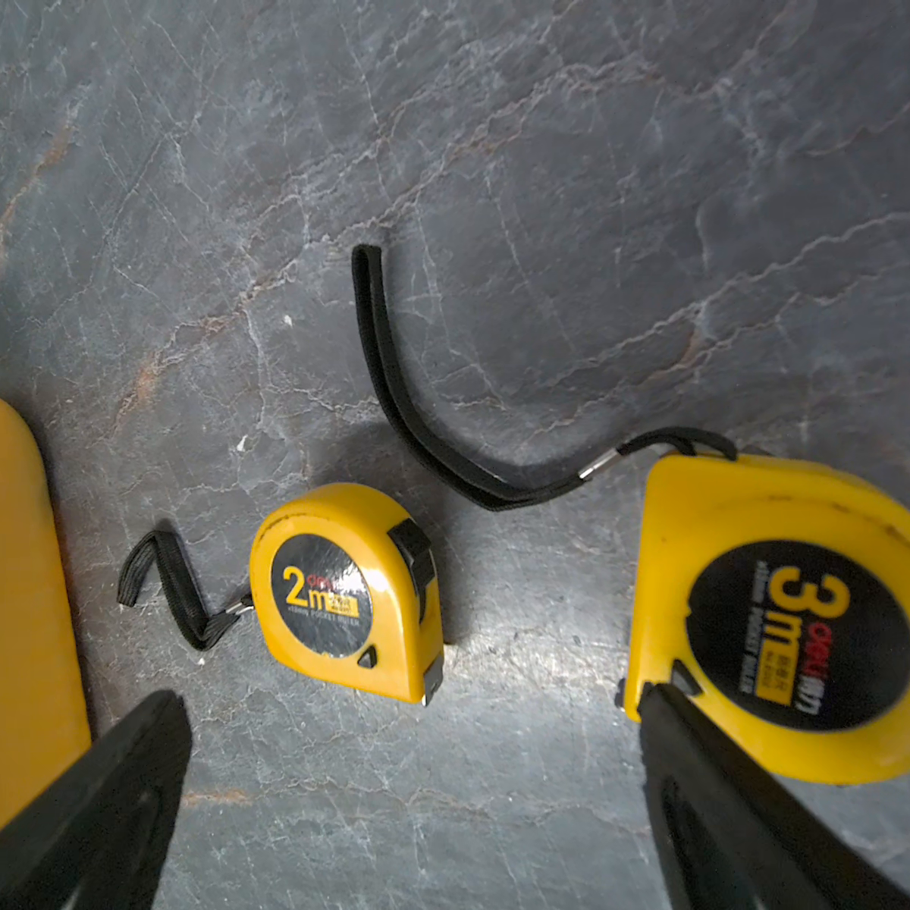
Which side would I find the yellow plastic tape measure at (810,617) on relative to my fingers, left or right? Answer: Right
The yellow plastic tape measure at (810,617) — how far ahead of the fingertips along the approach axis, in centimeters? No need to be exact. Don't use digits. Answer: One centimetre
